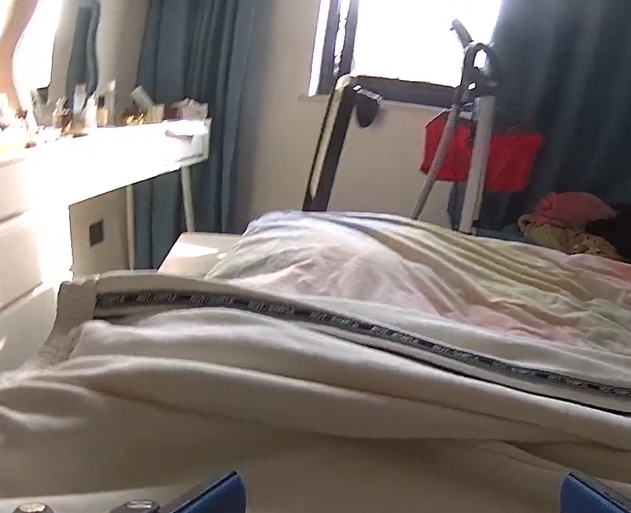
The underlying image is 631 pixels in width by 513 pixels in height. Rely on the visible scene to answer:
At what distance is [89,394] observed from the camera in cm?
32.5

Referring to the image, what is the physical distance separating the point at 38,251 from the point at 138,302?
0.885m

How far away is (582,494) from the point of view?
10.0cm

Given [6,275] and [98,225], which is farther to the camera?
[98,225]

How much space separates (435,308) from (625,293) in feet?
0.983

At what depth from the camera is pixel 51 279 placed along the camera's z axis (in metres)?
1.222

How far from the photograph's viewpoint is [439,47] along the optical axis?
1882 mm

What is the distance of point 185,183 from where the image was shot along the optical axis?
200.8cm

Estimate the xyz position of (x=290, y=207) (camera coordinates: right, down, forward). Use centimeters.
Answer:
(-11.2, -21.2, 216.2)

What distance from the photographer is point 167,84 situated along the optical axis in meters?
2.015

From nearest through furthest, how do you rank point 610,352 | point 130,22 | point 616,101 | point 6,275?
point 610,352
point 6,275
point 616,101
point 130,22

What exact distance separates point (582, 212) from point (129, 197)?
1.829 meters

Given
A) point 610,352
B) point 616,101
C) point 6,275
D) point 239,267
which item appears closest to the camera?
point 610,352

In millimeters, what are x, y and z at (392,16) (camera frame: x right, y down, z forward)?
(275, -1020, 1899)

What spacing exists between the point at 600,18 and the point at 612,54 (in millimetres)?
150

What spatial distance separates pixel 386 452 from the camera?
29.6 cm

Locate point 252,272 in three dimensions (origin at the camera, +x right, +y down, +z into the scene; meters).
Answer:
(-0.078, 0.018, 0.612)

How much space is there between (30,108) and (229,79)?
840 mm

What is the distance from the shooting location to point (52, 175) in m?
1.196

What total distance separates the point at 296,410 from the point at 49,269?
114.6 centimetres

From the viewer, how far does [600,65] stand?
1.543m

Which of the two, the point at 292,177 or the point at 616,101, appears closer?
the point at 616,101
